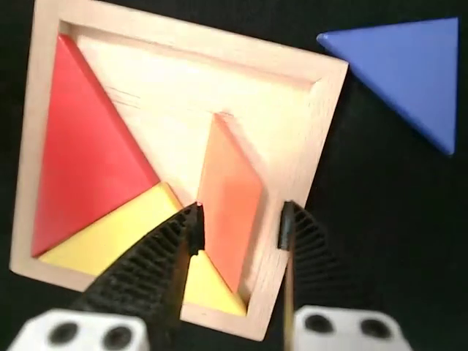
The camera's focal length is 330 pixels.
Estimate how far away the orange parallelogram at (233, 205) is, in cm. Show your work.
Real size: about 2.6 cm
Edge pixels: (199, 198), (257, 210)
Size in the image = sqrt((257 - 199)^2 + (210 - 198)^2) = 59 px
Distance from the camera = focal length * real size / size in the image = 330 * 2.6 / 59 = 14.5 cm
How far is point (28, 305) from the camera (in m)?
0.17
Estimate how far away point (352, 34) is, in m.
0.13
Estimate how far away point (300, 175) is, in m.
0.14
